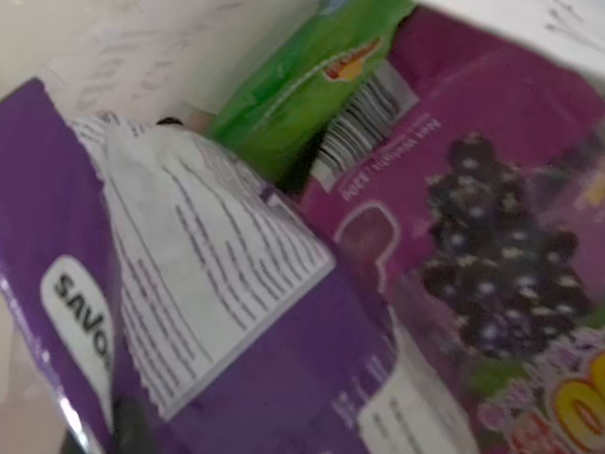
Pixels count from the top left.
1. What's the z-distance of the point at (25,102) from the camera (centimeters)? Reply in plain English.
Looks like 8.7 centimeters.
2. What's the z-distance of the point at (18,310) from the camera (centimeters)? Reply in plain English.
Looks like 7.5 centimeters.
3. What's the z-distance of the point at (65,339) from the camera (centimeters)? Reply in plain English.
Looks like 8.0 centimeters.
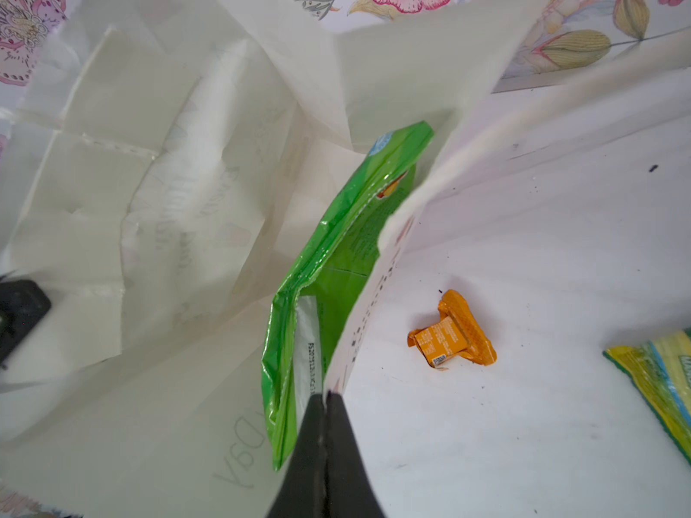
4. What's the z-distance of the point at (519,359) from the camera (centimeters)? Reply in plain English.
Looks like 28.5 centimeters.
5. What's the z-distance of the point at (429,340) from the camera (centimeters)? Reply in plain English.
Looks like 30.3 centimeters.
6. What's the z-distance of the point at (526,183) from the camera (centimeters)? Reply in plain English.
Looks like 33.1 centimeters.
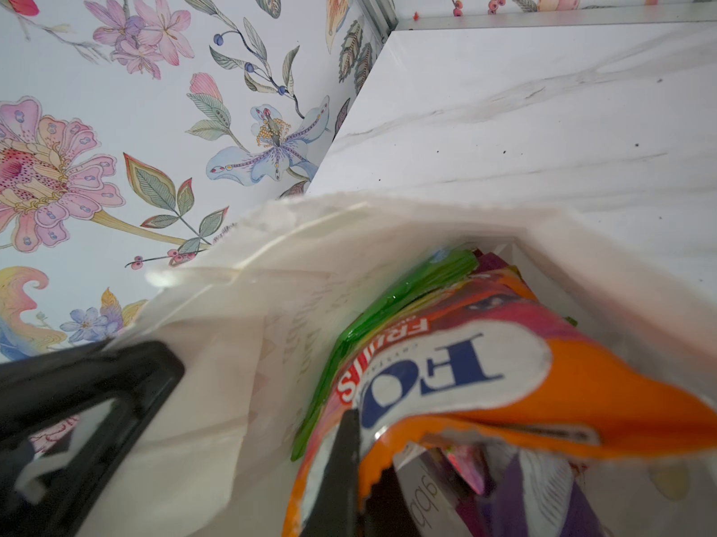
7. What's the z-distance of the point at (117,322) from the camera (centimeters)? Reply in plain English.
Looks like 43.8 centimeters.
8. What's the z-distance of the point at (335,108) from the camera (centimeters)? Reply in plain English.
Looks like 53.0 centimeters.
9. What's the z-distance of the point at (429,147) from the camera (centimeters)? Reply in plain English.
Looks like 39.1 centimeters.
